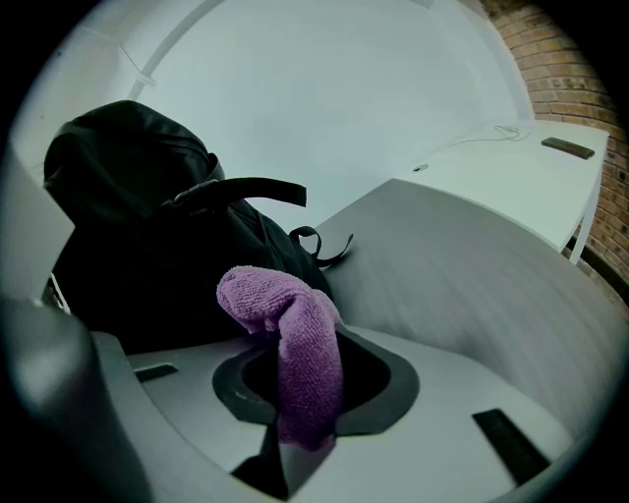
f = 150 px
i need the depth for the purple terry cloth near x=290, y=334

about 2.6 inches

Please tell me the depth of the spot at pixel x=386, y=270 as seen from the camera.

about 9.6 inches

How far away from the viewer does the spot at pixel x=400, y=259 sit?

about 9.4 inches

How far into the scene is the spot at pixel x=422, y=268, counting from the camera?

about 7.8 inches

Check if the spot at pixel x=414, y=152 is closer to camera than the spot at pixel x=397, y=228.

nope

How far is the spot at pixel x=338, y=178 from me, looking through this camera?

about 21.8 inches

